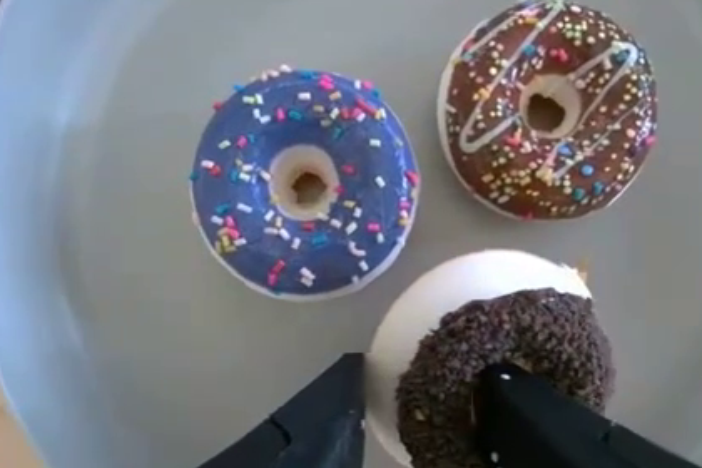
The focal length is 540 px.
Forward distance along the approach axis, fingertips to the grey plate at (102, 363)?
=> 0.5 in.
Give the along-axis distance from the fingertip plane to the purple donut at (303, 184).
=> 1.0 in.
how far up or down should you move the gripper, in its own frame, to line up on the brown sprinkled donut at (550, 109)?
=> Up by 2.0 in.
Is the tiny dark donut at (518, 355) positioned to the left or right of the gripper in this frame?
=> Right.
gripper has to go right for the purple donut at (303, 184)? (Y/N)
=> N.
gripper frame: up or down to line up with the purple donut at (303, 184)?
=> Up.
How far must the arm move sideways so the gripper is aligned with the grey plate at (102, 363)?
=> Left by 2.7 in.
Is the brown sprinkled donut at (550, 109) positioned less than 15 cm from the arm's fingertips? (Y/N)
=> Y.
